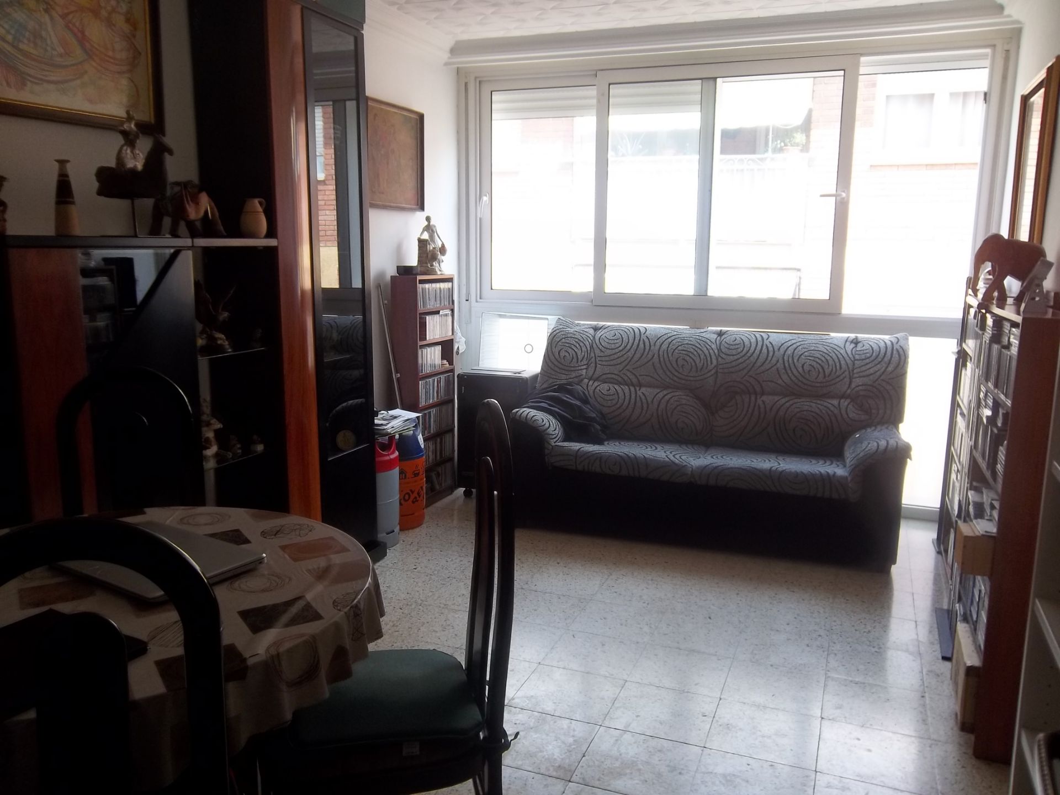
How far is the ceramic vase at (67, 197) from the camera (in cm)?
239.5
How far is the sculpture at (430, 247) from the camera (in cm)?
462.0
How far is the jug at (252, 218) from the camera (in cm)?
300.9
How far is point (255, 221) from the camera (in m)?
2.964
